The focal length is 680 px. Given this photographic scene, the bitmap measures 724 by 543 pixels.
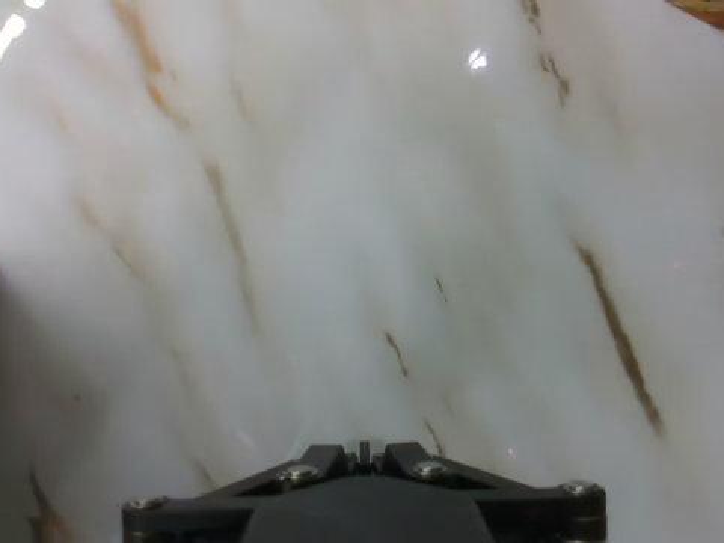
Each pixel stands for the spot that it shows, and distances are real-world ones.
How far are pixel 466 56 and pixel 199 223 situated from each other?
0.484ft

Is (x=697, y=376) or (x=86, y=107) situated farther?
(x=86, y=107)

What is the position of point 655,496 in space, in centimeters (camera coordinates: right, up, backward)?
(13.2, -10.1, -30.5)

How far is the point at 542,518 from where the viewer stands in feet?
0.374

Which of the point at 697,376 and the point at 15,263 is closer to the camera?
the point at 697,376

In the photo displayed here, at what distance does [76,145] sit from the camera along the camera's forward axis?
1.075 ft

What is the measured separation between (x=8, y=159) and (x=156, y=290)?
95 mm

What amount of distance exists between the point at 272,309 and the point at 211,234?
46 millimetres

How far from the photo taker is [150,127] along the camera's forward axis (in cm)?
32.6

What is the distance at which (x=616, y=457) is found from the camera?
1.007 ft

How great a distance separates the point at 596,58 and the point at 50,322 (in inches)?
11.14

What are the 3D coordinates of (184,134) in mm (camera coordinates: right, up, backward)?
(-84, 65, -324)

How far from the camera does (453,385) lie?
0.313 metres

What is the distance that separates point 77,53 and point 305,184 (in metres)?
0.126

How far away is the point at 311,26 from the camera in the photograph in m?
0.322

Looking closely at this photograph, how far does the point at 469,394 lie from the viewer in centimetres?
31.2

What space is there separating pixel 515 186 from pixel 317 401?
13.5cm

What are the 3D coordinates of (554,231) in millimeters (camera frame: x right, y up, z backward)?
(88, 18, -311)

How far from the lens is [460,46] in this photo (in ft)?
1.038

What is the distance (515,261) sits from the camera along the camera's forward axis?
31.2 cm
